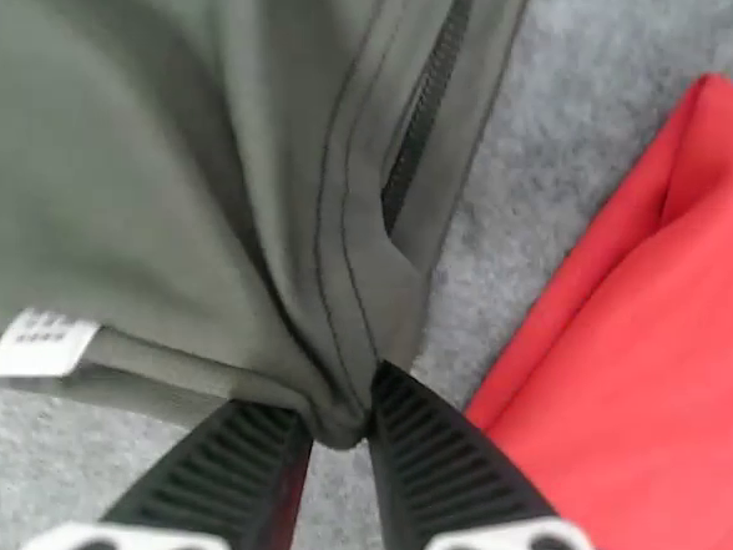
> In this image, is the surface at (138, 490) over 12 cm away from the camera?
No
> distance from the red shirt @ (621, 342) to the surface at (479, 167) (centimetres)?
6.8 cm
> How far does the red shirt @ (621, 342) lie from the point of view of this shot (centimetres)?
16.9 cm
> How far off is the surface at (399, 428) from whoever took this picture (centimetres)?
10.7 cm
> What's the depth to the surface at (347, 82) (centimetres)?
14.2 cm
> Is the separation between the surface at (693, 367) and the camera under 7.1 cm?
No
